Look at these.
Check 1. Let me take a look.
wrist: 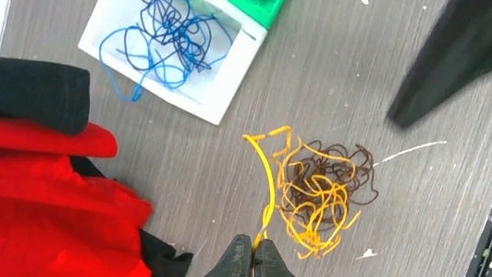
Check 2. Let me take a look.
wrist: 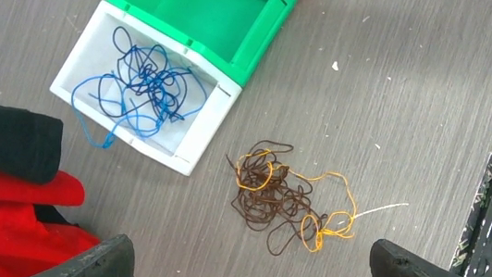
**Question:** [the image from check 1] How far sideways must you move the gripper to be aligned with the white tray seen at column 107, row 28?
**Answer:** left: 17.4 cm

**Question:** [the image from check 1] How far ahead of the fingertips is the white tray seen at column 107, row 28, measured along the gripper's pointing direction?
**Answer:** 37.2 cm

